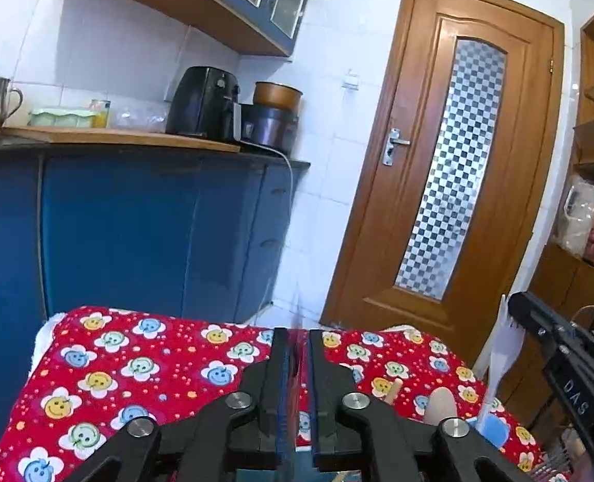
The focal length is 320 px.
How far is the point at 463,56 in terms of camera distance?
117.1cm

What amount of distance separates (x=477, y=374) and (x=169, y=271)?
4.928 feet

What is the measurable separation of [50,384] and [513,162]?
5.355 feet

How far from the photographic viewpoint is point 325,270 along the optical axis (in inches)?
62.93

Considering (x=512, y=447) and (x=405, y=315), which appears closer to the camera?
(x=512, y=447)

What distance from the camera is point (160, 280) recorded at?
2.660 ft

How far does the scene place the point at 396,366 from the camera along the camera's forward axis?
0.400 metres

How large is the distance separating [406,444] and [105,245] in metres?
0.688

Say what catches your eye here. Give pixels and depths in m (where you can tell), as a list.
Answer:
- knife [294, 396]
- red flowered cloth [127, 392]: 0.250 m
- wooden spoon [442, 405]
- fork [501, 361]

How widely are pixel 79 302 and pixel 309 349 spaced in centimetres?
64.7

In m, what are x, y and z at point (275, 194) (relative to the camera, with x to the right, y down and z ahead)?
(-0.090, -0.199, 1.342)

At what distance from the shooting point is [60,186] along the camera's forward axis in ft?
1.463

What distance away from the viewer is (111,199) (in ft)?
1.885

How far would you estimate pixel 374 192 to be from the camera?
4.721 ft

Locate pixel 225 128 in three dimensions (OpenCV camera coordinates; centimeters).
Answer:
(-26.1, -41.3, 109.3)

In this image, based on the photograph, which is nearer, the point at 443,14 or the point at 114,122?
the point at 114,122

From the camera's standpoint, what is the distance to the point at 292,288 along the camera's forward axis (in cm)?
167.7

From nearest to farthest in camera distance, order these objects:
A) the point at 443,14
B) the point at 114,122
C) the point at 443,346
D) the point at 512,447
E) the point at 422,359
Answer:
the point at 512,447 → the point at 422,359 → the point at 443,346 → the point at 114,122 → the point at 443,14
